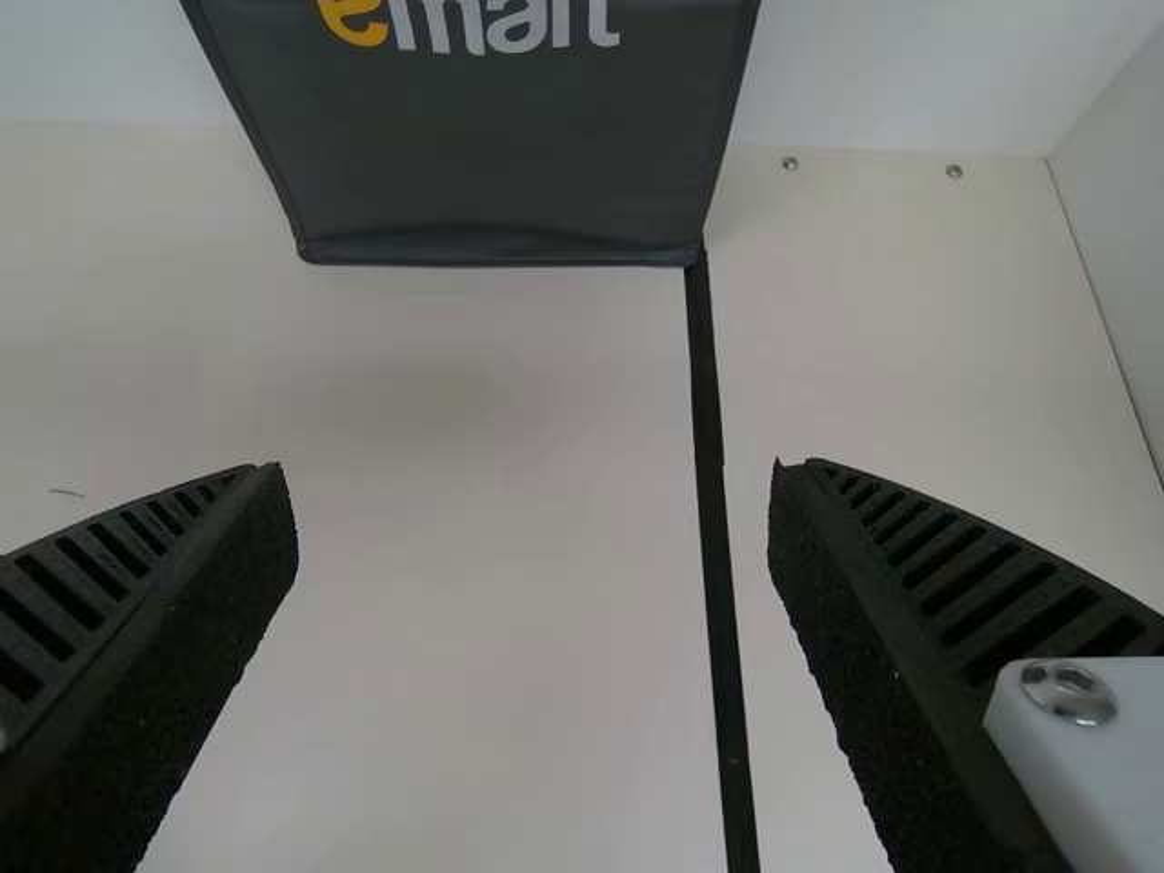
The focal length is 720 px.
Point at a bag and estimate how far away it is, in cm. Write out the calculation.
Position in the image: (426, 131)
Edges: (248, 132), (728, 132)
Apparent size = 728 - 248 = 480 px
Actual size ~ 29.0 cm
Distance from the camera = focal length * actual size / apparent size = 720 * 29.0 / 480 = 43.5 cm
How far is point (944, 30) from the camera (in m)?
0.503
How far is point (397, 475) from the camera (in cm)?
45.9
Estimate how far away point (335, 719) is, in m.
0.397
